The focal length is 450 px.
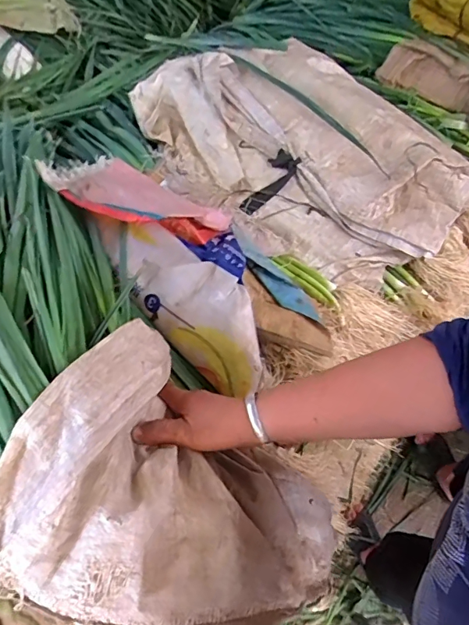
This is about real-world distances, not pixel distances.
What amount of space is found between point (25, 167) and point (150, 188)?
0.475 ft

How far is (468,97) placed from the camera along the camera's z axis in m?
0.830

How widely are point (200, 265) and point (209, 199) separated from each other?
18.0 cm

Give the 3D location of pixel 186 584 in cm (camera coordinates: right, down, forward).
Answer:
(-3.7, 21.8, 35.0)

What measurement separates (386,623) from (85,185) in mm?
1304

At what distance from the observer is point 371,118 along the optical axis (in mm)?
733

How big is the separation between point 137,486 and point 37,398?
0.363ft

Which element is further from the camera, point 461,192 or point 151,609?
point 461,192

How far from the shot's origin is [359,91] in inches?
31.07

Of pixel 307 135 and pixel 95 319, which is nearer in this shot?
pixel 95 319

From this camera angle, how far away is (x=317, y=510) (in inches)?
19.06

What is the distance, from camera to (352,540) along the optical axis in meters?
1.170

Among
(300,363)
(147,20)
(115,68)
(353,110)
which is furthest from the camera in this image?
(147,20)

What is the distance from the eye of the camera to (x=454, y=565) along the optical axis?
293mm

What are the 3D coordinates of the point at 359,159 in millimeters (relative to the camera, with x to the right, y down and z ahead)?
(201, -243, 714)

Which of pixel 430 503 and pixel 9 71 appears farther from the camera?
pixel 430 503

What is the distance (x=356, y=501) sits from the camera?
1.272 meters

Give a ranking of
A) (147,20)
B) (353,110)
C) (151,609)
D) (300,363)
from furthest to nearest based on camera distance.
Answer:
1. (147,20)
2. (353,110)
3. (300,363)
4. (151,609)

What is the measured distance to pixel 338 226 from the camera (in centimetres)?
69.3

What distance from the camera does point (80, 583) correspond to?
0.324 m

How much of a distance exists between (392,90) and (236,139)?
1.188 ft

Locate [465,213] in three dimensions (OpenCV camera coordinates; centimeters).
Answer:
(37.6, -15.9, 70.8)

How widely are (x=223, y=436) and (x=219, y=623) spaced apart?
0.150 m
